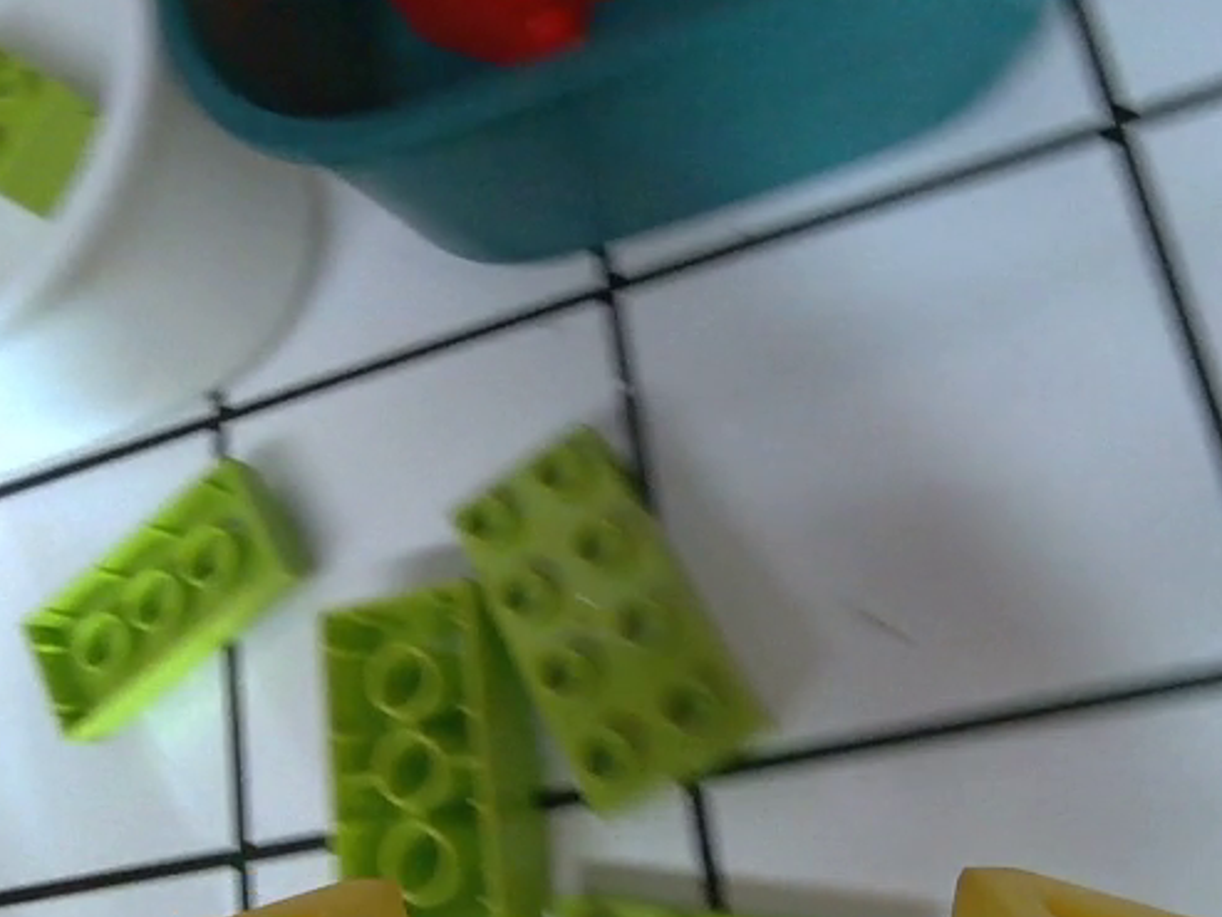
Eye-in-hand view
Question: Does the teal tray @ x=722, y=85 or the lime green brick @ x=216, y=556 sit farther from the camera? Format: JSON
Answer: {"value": "lime green brick"}

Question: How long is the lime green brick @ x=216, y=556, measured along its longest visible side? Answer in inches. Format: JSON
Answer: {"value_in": 2.6}

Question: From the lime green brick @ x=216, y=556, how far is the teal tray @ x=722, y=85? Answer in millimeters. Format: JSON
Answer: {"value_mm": 141}

